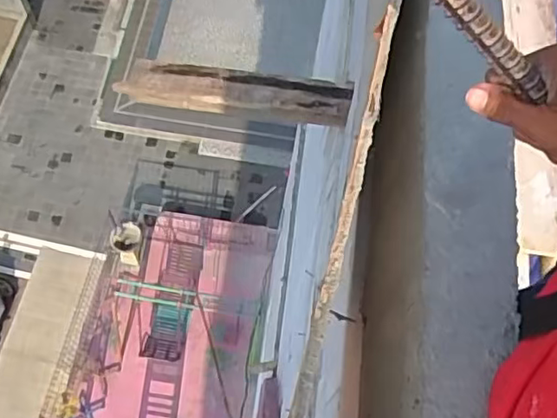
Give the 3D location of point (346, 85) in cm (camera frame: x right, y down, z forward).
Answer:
(18.5, -33.5, 163.0)

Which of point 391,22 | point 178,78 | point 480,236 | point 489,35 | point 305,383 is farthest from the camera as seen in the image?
point 178,78

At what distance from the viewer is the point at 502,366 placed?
1.692ft

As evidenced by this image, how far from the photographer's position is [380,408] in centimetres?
64.7

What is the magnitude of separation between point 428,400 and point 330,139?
130.9cm

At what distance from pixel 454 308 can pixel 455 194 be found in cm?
11.7

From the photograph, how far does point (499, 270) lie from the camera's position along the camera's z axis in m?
0.567

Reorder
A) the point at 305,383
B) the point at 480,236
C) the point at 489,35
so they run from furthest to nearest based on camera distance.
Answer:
the point at 480,236 → the point at 305,383 → the point at 489,35

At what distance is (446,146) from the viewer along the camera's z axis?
0.625 m

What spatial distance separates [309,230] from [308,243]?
0.051 metres

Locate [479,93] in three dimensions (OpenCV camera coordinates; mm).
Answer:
(145, -83, 438)

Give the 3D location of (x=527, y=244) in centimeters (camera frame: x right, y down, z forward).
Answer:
(56.8, 8.0, 139.5)

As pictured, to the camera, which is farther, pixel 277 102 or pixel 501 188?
pixel 277 102

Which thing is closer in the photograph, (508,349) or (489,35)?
(489,35)

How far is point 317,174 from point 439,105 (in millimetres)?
1280

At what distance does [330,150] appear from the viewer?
5.839 feet

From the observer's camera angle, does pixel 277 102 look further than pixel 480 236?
Yes

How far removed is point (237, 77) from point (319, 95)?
0.725 ft

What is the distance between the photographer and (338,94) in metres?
1.590

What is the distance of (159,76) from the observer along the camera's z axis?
1.575 m

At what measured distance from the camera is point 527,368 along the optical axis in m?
0.456

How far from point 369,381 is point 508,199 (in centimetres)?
27.0

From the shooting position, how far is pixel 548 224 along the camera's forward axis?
4.603 feet
